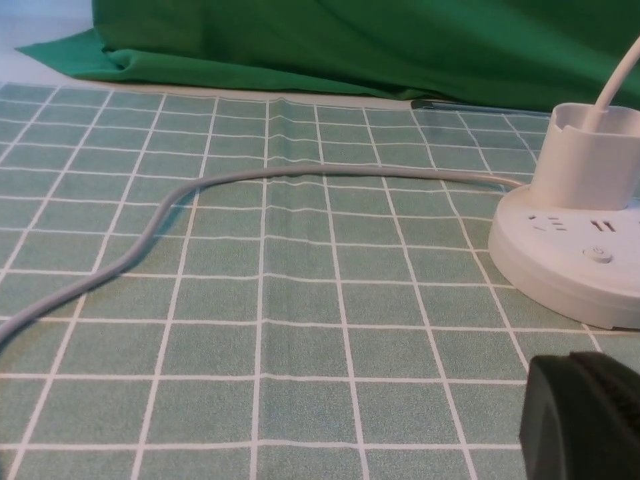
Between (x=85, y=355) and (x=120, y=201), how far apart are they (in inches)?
5.71

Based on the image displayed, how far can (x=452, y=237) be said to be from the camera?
16.20 inches

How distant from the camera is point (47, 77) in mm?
579

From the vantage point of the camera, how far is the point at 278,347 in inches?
12.33

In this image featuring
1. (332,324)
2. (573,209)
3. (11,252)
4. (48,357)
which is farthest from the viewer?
(573,209)

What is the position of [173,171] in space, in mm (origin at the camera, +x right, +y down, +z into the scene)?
(-109, -51, 455)

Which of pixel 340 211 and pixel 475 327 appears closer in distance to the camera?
pixel 475 327

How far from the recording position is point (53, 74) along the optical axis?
587 mm

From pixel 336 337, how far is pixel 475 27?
0.395 meters

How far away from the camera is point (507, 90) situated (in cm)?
61.1

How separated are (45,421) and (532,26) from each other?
546mm

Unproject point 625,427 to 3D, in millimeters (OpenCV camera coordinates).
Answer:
(47, 28, 90)

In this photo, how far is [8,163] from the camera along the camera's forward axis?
17.55 inches

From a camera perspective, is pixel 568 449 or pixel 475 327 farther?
pixel 475 327

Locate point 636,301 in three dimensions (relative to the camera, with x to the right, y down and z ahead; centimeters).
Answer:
(17.7, 3.4, 33.2)

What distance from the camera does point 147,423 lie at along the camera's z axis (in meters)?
0.269

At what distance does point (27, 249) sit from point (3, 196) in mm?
67

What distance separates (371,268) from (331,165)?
13.5 cm

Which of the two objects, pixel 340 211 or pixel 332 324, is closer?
pixel 332 324

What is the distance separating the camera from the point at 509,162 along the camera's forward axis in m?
0.514

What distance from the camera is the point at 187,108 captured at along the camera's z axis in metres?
0.550

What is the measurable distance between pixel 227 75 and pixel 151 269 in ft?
0.975

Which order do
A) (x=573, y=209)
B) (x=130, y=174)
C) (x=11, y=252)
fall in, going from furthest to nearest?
(x=130, y=174), (x=573, y=209), (x=11, y=252)
